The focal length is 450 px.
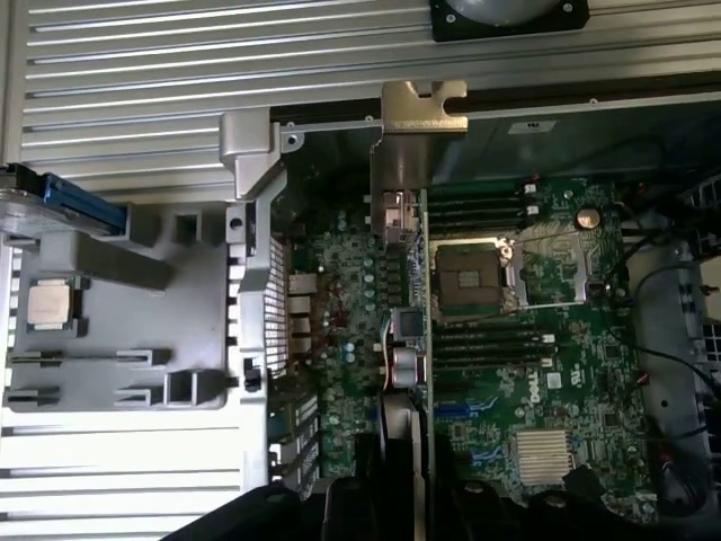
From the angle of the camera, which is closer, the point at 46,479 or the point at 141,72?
the point at 46,479

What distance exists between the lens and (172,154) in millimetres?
472

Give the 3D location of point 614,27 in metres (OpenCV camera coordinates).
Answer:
(0.264, -0.257, 0.454)

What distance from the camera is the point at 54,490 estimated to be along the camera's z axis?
1.420 ft

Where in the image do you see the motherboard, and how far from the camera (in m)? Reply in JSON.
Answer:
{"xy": [562, 337], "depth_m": 0.397}

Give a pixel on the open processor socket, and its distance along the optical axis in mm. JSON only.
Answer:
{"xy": [473, 276], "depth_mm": 408}

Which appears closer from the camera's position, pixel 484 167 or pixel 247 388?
pixel 247 388

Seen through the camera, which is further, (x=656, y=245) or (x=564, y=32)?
(x=564, y=32)

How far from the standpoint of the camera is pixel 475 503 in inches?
3.72

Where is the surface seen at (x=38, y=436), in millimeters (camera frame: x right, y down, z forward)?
(-323, 162, 441)

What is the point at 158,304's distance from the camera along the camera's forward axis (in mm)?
442

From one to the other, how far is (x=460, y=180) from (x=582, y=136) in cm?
11.8

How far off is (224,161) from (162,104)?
254 mm

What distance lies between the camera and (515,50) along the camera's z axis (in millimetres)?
460

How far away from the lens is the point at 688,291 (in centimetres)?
40.3

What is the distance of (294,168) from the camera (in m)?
0.31

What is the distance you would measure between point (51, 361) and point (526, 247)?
470mm

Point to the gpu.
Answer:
(426, 328)

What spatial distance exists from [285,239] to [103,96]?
28.9cm

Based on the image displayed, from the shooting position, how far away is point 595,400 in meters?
0.39
